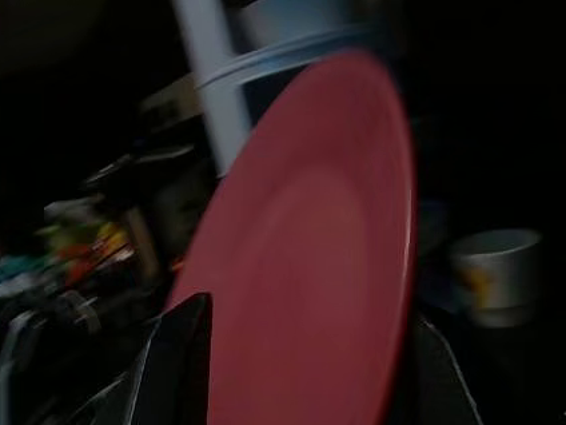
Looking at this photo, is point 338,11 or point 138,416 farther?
point 338,11

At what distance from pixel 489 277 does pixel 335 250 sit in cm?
40.8

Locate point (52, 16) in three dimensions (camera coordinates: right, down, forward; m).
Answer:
(-0.402, -0.342, 0.944)

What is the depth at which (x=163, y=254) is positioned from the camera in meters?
0.893

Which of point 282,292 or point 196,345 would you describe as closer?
point 196,345

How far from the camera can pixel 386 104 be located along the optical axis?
12.6 cm

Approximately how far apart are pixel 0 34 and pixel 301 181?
980mm

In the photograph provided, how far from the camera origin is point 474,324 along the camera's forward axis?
543 mm

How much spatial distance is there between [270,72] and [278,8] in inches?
2.99

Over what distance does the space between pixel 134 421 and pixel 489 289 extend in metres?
0.509

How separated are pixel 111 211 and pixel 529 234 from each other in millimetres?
655

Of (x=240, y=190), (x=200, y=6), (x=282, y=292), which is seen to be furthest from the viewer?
(x=200, y=6)

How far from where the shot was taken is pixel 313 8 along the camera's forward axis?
21.42 inches

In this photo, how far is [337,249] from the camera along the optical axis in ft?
0.537

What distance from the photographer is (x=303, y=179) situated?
0.673 ft

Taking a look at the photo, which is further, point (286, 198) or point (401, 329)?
point (286, 198)

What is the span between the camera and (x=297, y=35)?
540mm

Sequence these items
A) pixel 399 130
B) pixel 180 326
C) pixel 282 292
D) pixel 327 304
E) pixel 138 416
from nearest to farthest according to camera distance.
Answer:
1. pixel 138 416
2. pixel 180 326
3. pixel 399 130
4. pixel 327 304
5. pixel 282 292

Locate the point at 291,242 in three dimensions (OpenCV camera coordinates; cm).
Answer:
(0.3, 1.1, 20.0)

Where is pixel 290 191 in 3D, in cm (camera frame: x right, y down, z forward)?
(0.3, -0.8, 21.4)

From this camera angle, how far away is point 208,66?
54.7cm

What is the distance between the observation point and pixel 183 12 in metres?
0.556
